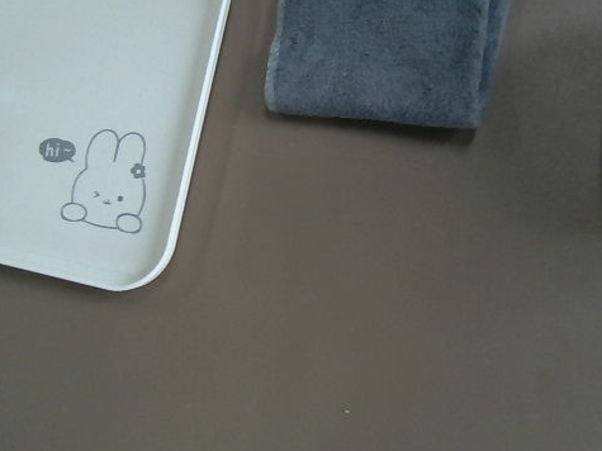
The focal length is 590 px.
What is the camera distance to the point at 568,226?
0.295m

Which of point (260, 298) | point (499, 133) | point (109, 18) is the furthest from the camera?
point (109, 18)

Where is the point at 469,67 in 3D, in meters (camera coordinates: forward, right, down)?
(0.317, 0.091, -0.085)

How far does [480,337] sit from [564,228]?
0.070m

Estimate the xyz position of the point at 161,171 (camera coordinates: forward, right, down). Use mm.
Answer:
(365, -85, -33)

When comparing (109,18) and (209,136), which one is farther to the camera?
(109,18)

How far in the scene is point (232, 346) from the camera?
13.20 inches

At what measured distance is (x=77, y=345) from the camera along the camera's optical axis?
14.29 inches

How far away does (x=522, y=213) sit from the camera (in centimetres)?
30.3

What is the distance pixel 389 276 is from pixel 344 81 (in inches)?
4.41

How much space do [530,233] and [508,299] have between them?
36 millimetres

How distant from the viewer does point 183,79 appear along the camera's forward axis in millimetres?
371

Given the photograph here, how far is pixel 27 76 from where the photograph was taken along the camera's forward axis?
405 millimetres

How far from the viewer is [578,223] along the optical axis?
0.294 metres

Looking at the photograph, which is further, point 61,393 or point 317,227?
point 61,393

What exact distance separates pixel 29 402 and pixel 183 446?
0.107 m

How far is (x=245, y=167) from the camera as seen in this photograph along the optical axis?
35.1 centimetres

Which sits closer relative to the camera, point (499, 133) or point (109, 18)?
point (499, 133)

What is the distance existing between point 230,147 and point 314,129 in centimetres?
5.3

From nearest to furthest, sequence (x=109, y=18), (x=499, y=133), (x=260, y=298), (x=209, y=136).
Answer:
(x=499, y=133) → (x=260, y=298) → (x=209, y=136) → (x=109, y=18)

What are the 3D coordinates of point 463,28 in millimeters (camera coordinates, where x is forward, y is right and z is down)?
(321, 89, -108)

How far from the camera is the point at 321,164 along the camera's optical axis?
1.108 ft

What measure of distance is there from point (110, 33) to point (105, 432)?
25.2cm
